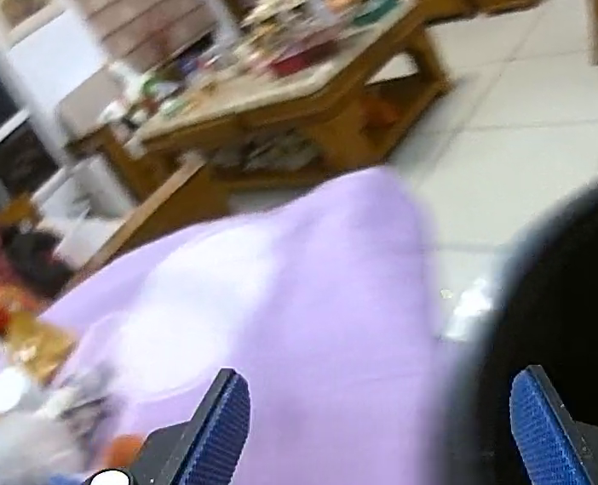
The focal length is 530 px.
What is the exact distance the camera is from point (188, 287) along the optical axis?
1.465ft

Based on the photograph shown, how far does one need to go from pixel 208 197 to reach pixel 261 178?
3.488ft

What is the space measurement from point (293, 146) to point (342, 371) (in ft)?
6.525

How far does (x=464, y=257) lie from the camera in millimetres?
1380

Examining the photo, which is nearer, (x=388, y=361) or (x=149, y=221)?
(x=388, y=361)

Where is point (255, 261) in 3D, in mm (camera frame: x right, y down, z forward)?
(-35, 15, 417)

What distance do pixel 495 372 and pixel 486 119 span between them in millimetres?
1842

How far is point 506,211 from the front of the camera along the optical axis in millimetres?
1431

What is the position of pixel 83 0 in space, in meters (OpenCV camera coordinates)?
(-1.652, -1.780, 3.418)

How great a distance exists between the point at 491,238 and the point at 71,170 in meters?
2.983

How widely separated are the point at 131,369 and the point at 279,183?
1.812m

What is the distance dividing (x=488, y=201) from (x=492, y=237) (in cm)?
17.3

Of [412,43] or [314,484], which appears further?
[412,43]

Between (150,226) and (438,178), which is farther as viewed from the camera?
(438,178)

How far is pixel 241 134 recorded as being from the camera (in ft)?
6.709

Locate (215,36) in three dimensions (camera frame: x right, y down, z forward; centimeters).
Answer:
(-73.7, -171.4, 416.3)

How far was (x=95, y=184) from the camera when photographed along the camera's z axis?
317.9 cm

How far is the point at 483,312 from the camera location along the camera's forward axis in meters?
0.233

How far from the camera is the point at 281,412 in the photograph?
0.286 meters

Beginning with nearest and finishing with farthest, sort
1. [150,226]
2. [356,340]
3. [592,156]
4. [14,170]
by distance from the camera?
[356,340], [150,226], [592,156], [14,170]

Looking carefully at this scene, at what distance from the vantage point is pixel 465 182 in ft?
5.373

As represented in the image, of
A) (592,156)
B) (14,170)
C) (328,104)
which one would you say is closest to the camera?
(592,156)

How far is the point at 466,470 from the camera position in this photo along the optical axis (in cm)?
18.6
